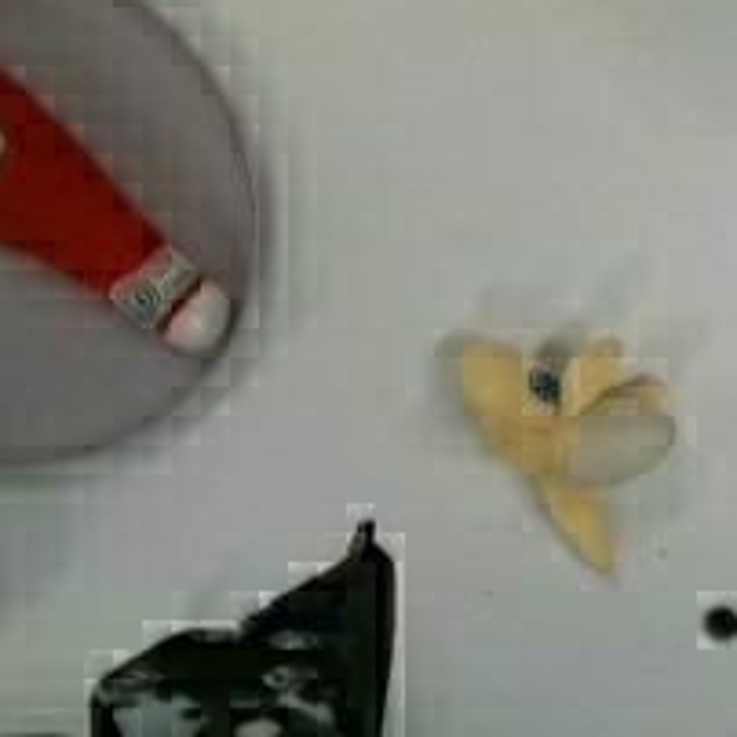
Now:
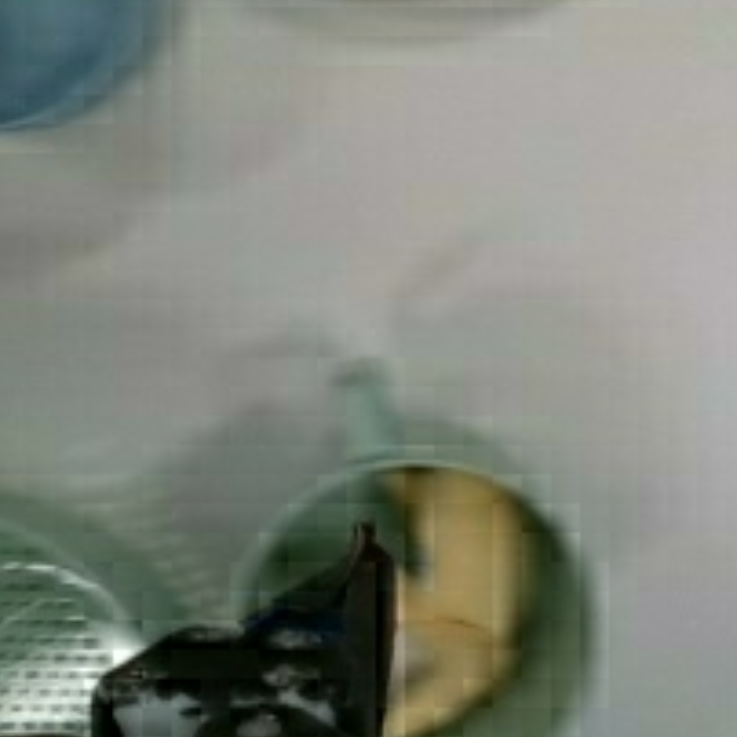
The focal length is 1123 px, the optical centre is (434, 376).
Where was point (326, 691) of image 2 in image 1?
on the gripper
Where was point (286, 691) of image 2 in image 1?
on the gripper
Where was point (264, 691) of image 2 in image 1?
on the gripper
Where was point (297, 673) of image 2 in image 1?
on the gripper
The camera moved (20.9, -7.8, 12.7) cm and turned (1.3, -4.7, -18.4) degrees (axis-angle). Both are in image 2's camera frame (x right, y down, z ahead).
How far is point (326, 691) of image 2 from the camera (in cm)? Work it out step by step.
Match in image 1: it moves with the camera, so can't triangulate
Estimated depth ≈ 11.1 cm
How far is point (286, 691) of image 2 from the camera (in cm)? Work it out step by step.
Match in image 1: it moves with the camera, so can't triangulate
Estimated depth ≈ 11.0 cm
